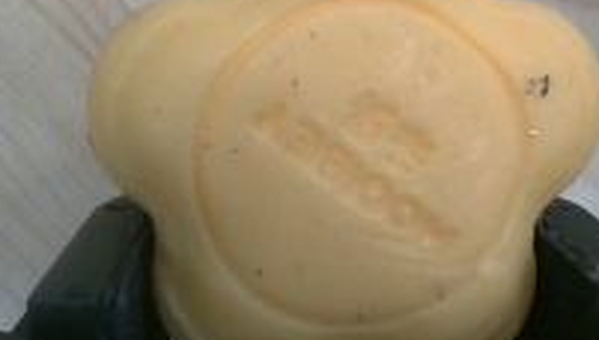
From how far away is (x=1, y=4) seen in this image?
11.5 centimetres

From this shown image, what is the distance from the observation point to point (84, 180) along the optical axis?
0.118 meters

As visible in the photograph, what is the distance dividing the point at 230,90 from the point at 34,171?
6.6 centimetres

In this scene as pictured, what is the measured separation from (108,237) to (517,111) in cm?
4.9

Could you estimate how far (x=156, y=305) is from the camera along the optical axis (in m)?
0.080

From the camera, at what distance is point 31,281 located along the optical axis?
0.118 m

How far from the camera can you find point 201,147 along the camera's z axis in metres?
0.067

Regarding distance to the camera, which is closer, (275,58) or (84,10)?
(275,58)

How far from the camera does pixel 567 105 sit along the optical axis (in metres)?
0.070

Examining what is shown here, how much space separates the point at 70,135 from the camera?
4.61 inches

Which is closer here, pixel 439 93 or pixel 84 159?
pixel 439 93

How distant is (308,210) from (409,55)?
0.019m

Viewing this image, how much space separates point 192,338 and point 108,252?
0.014 meters

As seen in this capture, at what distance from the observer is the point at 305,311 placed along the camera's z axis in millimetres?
68

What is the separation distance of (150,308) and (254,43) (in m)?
0.036

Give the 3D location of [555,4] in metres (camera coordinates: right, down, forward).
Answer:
(0.047, -0.030, 0.122)

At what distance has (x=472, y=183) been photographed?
0.066 meters

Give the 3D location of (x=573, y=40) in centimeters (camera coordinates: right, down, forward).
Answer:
(3.0, -1.4, 7.2)

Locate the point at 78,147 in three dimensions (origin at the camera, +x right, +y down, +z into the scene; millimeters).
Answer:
(-40, -4, 117)

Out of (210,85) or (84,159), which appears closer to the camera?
(210,85)
